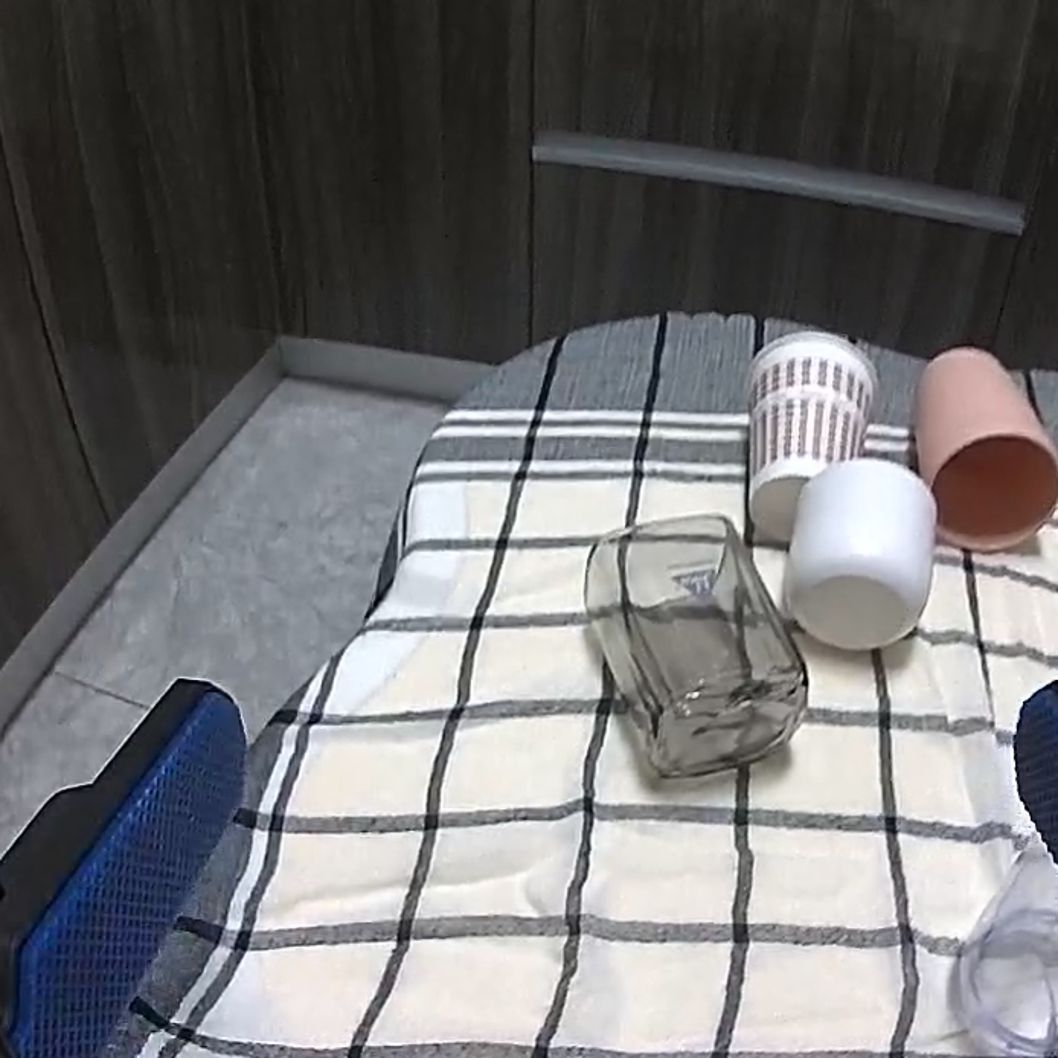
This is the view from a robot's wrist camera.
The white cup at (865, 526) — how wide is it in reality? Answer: 6 cm
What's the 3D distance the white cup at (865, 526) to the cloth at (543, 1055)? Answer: 25 cm
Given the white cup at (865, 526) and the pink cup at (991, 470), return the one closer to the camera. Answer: The white cup
